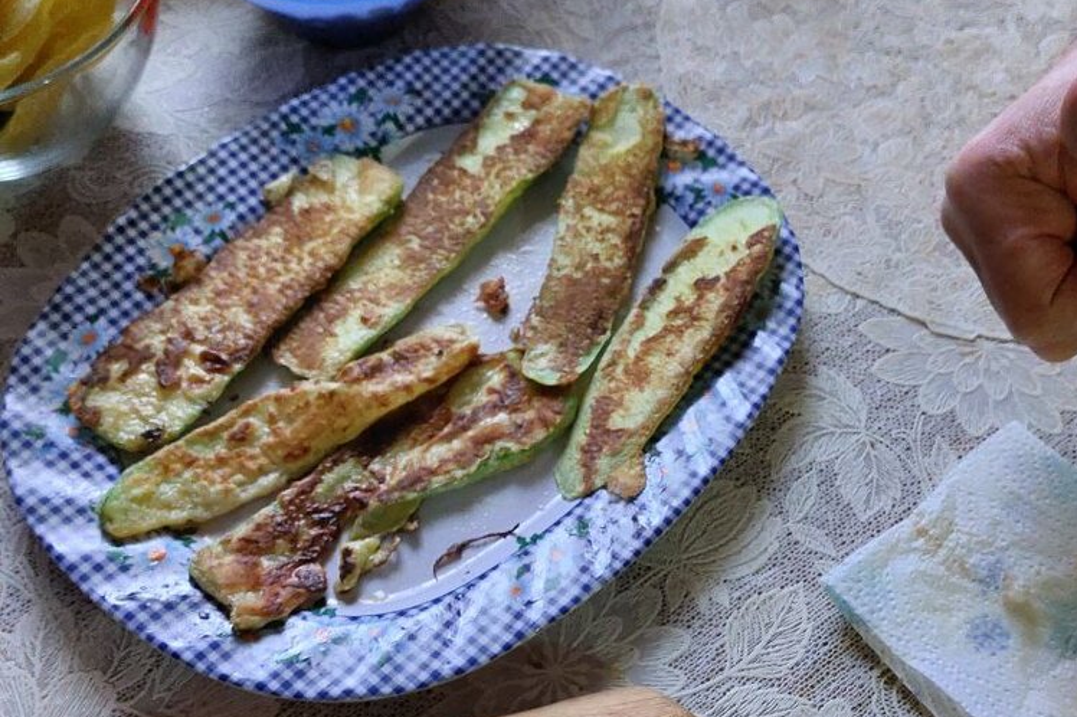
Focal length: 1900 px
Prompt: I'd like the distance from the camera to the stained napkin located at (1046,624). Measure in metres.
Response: 0.631 m.

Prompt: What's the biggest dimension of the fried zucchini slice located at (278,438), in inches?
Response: 5.6 in.

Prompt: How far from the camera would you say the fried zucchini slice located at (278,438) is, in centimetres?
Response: 65.2 cm.

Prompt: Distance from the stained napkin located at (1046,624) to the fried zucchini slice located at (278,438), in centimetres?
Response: 26.7 cm.

